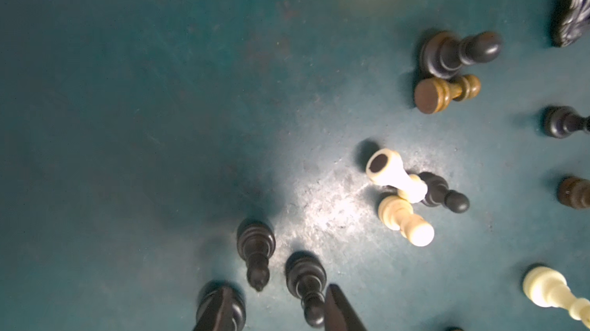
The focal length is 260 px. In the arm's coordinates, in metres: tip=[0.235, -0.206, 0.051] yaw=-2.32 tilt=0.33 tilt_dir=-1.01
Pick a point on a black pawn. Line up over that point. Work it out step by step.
Black pawn: at (255, 239)
Spot straight below the gripper: (271, 257)
Error right in the picture: about -0.007 m
Error up in the picture: about 0.009 m
Picture right, in the arm's axes = (cos(yaw), sin(yaw)) = (cos(-2.32), sin(-2.32)) = (-0.681, -0.732)
Picture up, in the arm's axes = (-sin(yaw), cos(yaw)) = (0.732, -0.681)
Move = error right * picture right + error up * picture up = -0.007 * (-0.681, -0.732) + 0.009 * (0.732, -0.681) = (0.011, -0.001) m
Goal = tip + move = (0.235, -0.206) + (0.011, -0.001) = (0.246, -0.207) m
Length of the move = sqrt(0.011^2 + (-0.001)^2) = 0.011 m
Lined up to begin with (within 0.02 m)? 0.011 < 0.02, so yes
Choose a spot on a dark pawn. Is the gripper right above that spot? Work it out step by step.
Dark pawn: at (441, 195)
Spot straight below the gripper: (271, 257)
Error right in the picture: about 0.082 m
Error up in the picture: about 0.027 m
Picture right, in the arm's axes = (cos(yaw), sin(yaw)) = (cos(-2.32), sin(-2.32)) = (-0.681, -0.732)
Picture up, in the arm's axes = (-sin(yaw), cos(yaw)) = (0.732, -0.681)
Move = error right * picture right + error up * picture up = 0.082 * (-0.681, -0.732) + 0.027 * (0.732, -0.681) = (-0.036, -0.078) m
Goal = tip + move = (0.235, -0.206) + (-0.036, -0.078) = (0.199, -0.284) m
Length of the move = sqrt((-0.036)^2 + (-0.078)^2) = 0.086 m
Lined up (within 0.02 m)? 0.086 >= 0.02, so no
